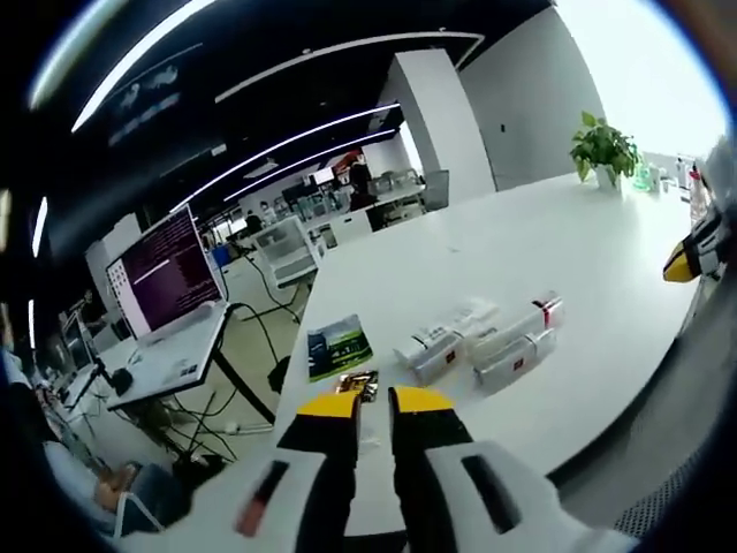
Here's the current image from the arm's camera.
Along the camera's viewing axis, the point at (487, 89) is 256.4 cm out.
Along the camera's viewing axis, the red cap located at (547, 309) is 27.6 cm out.
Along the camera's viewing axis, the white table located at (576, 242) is 44.7 cm out.
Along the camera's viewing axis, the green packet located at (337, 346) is 44.0 cm out.
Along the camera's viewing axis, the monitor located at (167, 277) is 41.0 cm out.
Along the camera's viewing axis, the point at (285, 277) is 204.2 cm out.
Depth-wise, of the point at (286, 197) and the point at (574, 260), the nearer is the point at (574, 260).
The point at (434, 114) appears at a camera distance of 248.6 cm.
